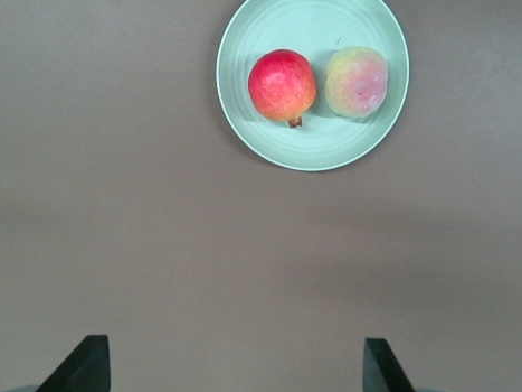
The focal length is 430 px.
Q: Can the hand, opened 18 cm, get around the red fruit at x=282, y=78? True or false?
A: True.
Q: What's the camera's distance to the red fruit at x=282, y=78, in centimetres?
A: 45.4 cm.
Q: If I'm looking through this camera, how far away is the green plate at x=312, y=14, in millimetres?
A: 508 mm.
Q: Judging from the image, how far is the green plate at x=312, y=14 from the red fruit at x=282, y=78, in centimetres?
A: 11.2 cm.
